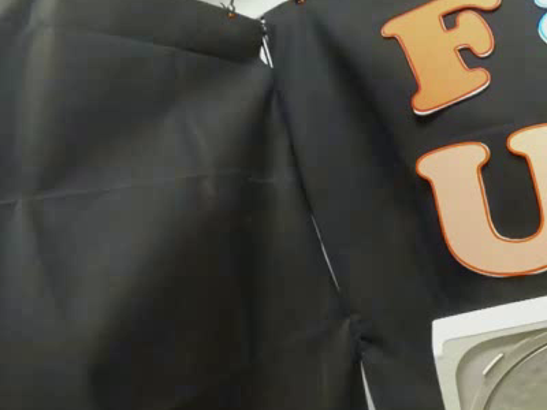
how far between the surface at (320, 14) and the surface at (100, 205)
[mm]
836 mm
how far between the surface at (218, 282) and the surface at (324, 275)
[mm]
338 mm
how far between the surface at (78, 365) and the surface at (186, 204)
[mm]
385 mm
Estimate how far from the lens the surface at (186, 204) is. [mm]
824 mm
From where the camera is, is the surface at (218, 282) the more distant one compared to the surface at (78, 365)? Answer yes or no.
Yes
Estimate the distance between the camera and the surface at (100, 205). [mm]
689 mm
